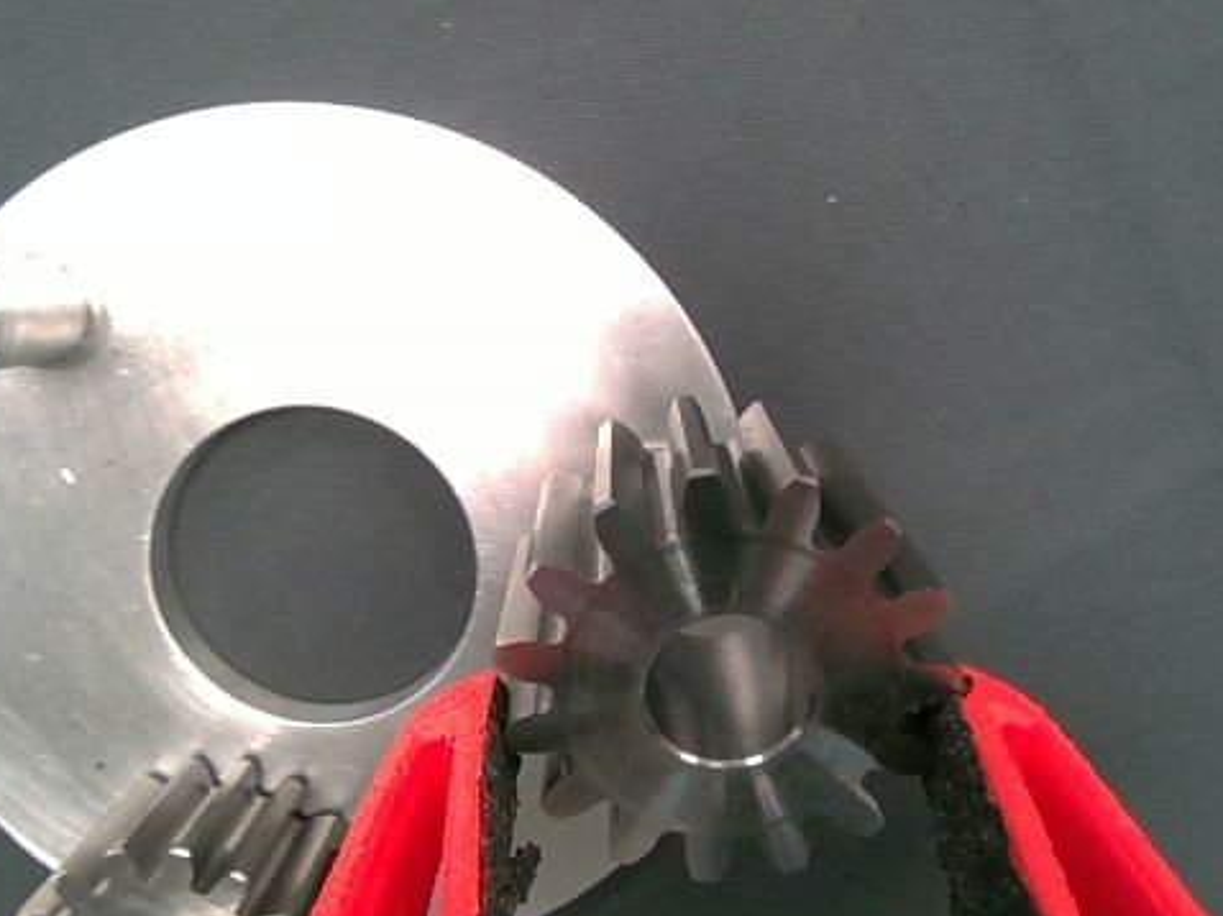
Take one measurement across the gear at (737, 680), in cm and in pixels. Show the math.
Real size ≈ 4.1 cm
Endpoints: (541, 511), (868, 794)
Size in pixels = √((868 − 541)² + (794 − 511)²) = 432 px
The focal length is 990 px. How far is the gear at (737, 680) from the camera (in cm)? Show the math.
Depth = focal length × real size ÷ size in pixels = 990 × 4.1 ÷ 432 = 9.4 cm
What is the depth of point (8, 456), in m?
0.15
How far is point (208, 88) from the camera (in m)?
0.15
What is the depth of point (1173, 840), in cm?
17.2
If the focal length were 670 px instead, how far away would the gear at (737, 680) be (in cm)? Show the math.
Depth = focal length × real size ÷ size in pixels = 670 × 4.1 ÷ 432 = 6.4 cm
